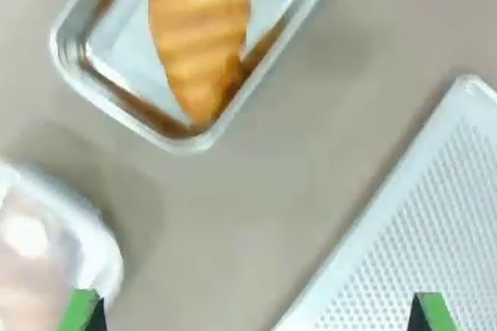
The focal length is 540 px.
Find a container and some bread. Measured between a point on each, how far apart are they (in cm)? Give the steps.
Container: at (2, 210), depth ≈ 37.8 cm
Bread: at (201, 9), depth ≈ 33.4 cm
Gap in the image plane ≈ 20.8 cm
Depth gap = 37.8 - 33.4 = 4.4 cm
Distance = √(gap in the image plane² + depth gap²) = √(20.8² + 4.4²) = 21.3 cm
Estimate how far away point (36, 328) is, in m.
0.365
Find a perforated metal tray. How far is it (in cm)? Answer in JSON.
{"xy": [484, 218], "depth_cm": 42.3}
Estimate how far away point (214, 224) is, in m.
0.405
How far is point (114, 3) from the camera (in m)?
0.367
